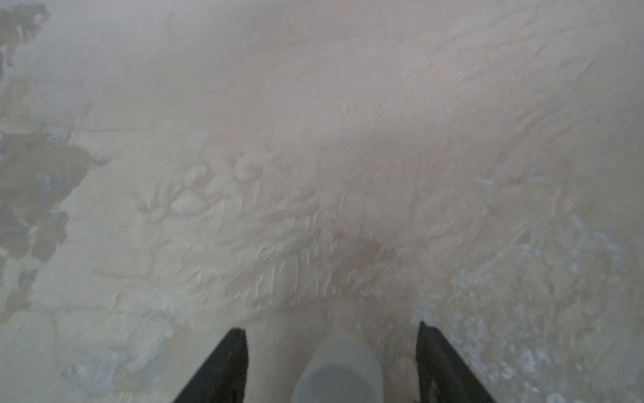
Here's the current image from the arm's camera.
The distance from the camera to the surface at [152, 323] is 13.0 cm.
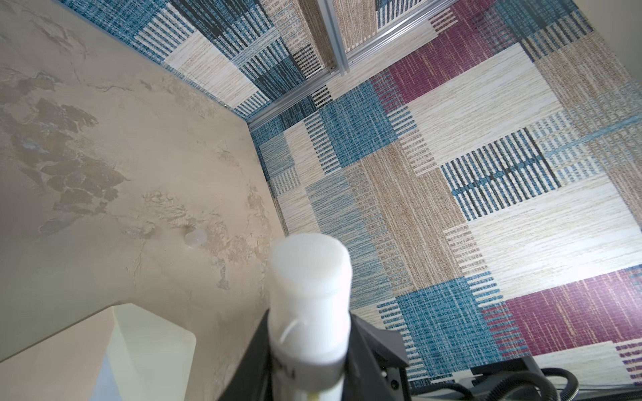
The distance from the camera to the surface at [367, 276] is 69.1 cm.
